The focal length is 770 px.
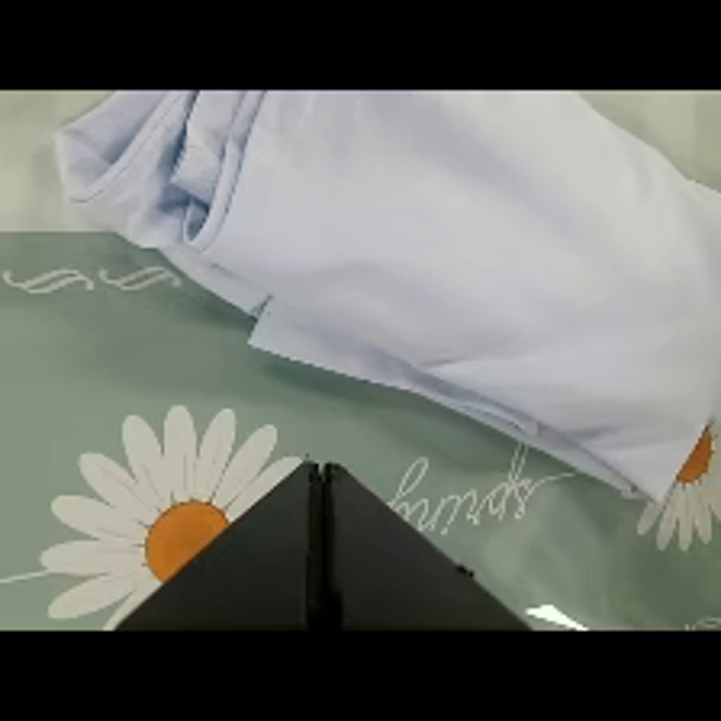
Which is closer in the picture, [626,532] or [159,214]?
[159,214]

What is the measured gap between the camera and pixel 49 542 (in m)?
0.304

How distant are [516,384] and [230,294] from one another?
0.431 feet

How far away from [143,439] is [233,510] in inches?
2.02

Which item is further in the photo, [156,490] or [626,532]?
[626,532]

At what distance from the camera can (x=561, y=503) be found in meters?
0.422

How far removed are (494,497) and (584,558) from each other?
0.252 feet

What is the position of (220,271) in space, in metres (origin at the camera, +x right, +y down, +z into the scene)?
(-0.048, -0.042, 0.322)

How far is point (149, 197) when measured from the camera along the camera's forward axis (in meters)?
0.308

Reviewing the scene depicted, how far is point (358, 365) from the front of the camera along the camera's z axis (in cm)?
34.7

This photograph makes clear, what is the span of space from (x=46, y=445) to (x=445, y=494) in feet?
0.627

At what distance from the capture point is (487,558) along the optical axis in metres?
0.402

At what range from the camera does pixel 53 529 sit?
304 millimetres

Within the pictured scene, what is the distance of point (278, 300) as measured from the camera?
0.324 m

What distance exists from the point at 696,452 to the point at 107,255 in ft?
1.185

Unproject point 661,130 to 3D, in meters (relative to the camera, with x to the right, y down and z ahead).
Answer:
(0.182, -0.136, 0.433)

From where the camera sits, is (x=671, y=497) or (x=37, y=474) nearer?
(x=37, y=474)

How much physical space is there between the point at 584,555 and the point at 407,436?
140mm

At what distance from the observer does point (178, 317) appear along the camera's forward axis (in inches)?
12.58

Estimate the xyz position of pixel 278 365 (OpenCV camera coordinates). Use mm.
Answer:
(-25, -3, 341)

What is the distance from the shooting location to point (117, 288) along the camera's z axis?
30.8cm
